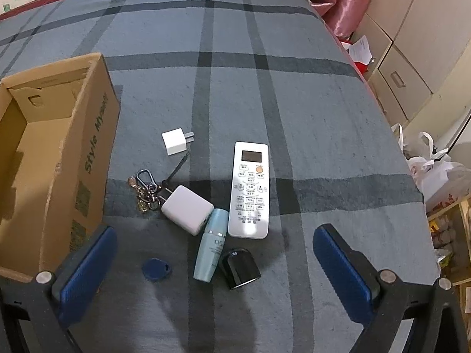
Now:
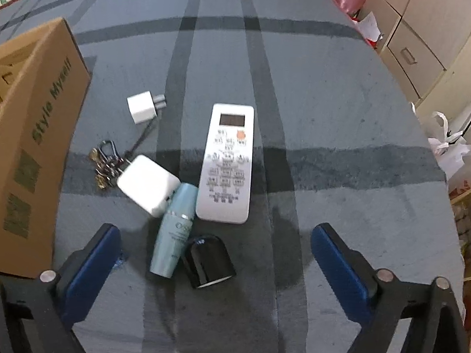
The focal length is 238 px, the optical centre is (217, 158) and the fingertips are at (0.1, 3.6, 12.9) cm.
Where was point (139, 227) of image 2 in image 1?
[181, 243]
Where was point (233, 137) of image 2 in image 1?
[253, 171]
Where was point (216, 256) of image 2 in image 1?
[247, 264]
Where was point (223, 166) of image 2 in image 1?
[247, 195]
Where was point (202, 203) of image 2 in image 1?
[232, 224]
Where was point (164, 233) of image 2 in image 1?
[204, 248]
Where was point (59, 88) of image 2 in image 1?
[100, 121]
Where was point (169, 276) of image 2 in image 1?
[208, 281]
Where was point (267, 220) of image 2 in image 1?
[280, 236]
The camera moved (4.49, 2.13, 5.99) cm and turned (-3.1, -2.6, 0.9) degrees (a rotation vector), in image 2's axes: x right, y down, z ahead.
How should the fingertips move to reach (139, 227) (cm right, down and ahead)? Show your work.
Match in image 1: (181, 243)
Lens distortion: small
Corrected for the turn = (181, 243) rotated by (3.1, 2.6, -0.9) degrees = (194, 229)
Disparity in x = 194 - 139 = 55 px
Pixels from centre = 194 - 217 = -23 px
Depth = (focal length * move right - pixels from centre * move ahead) / disparity = (238 * 4.49 - (-23) * 5.99) / 55 = (1068.62 - (-137.77)) / 55 = 1206.39 / 55 = 21.9 cm
Right of the camera ~ -7.7 cm
Down from the camera ~ 6.9 cm
From the fingertips = (right, down, depth) - fingertips = (-7.7, 6.9, 21.9) - (0.1, 3.6, 12.9) = (-7.8, 3.3, 9.0) cm
If I closed now, would that point be between the fingertips? no
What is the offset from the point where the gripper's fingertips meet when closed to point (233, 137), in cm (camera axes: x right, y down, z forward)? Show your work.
Match in image 1: (253, 171)
Lens distortion: small
Corrected for the turn = (253, 171) rotated by (3.1, 2.6, -0.9) degrees = (264, 158)
Disparity in x = 264 - 233 = 31 px
Pixels from centre = 264 - 217 = 47 px
Depth = (focal length * move right - pixels from centre * move ahead) / disparity = (238 * 4.49 - 47 * 5.99) / 31 = (1068.62 - 281.53) / 31 = 787.09 / 31 = 25.4 cm
Right of the camera = (x - centre x) * depth / focal length = (233 - 217) * 25.4 / 238 = 1.7 cm
Down from the camera = (y - centre y) * depth / focal length = (137 - 158) * 25.4 / 238 = -2.2 cm
From the fingertips = (right, down, depth) - fingertips = (1.7, -2.2, 25.4) - (0.1, 3.6, 12.9) = (1.6, -5.8, 12.5) cm
If I closed now, would that point be between the fingertips? no
